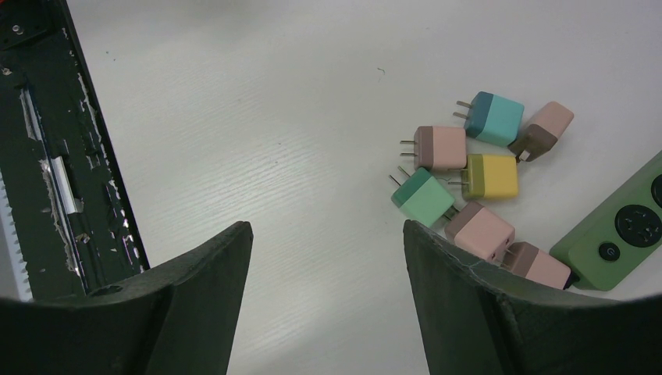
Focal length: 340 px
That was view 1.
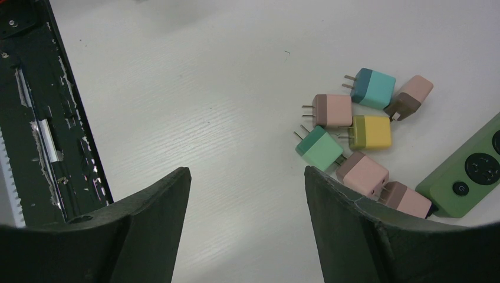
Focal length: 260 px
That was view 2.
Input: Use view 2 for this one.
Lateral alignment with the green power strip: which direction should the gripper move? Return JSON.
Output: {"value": "right"}
